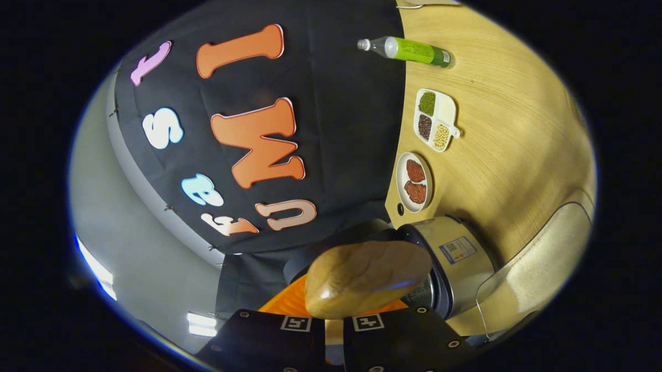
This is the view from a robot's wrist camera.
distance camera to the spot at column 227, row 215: 0.82 meters
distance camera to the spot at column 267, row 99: 0.49 meters
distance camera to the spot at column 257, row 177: 0.69 meters
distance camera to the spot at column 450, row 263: 0.20 meters
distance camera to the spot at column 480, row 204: 0.27 meters
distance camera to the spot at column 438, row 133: 0.37 meters
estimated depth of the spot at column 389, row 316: 0.07 meters
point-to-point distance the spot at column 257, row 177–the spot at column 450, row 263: 0.71 meters
